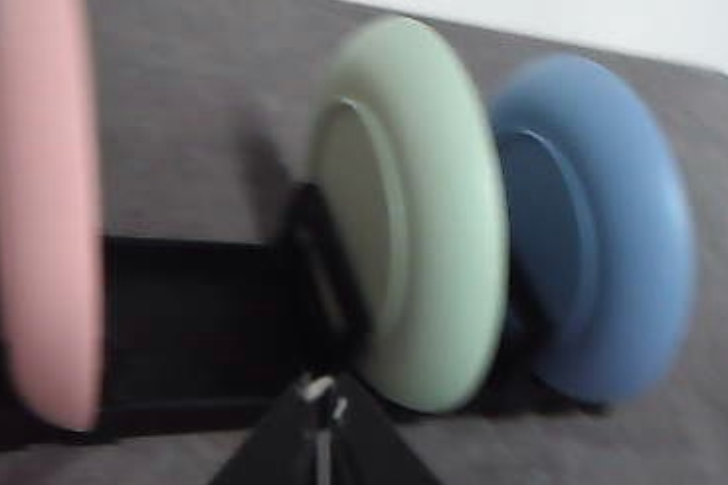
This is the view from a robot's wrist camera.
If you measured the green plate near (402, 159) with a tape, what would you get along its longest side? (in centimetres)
18.7cm.

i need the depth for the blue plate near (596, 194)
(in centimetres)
43.0cm.

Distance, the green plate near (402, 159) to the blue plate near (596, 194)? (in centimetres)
10.8cm.

